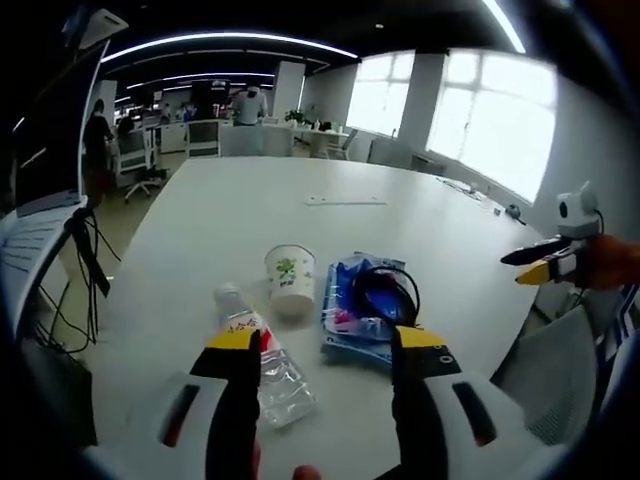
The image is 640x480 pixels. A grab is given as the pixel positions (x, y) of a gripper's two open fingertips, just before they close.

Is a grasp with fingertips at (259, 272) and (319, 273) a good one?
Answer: Yes

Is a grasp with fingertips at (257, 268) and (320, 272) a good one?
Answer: Yes

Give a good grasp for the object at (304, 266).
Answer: [[259, 281], [321, 281]]

